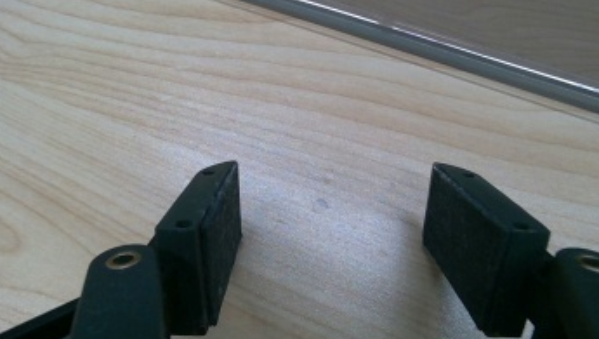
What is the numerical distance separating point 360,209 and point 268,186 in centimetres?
2.8

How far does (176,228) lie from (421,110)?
0.097 m

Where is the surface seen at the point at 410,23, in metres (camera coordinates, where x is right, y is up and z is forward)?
(0.044, 0.057, 0.149)

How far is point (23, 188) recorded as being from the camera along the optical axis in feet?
0.378

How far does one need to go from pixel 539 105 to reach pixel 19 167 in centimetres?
17.3

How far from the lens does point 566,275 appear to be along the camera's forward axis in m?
0.056

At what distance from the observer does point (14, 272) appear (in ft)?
0.334

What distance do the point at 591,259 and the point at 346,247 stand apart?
0.057 metres

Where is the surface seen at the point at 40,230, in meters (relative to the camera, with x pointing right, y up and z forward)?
(-0.074, -0.018, 0.108)

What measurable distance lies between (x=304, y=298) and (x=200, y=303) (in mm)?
39

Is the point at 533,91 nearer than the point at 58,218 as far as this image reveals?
No

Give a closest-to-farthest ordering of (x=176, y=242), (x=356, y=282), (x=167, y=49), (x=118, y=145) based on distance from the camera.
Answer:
(x=176, y=242) → (x=356, y=282) → (x=118, y=145) → (x=167, y=49)

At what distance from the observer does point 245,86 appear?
0.445 feet

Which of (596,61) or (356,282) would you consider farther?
(596,61)

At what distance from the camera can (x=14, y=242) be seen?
0.349 feet

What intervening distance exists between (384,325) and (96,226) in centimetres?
8.5

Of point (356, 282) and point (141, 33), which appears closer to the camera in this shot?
point (356, 282)

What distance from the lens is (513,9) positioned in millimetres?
154

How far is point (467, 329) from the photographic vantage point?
0.306 feet

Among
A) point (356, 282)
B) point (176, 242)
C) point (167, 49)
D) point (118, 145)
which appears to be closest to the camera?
point (176, 242)

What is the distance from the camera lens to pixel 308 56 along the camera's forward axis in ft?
0.469

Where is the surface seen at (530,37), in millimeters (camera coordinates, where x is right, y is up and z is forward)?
(89, 51, 145)

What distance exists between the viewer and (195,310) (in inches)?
2.55
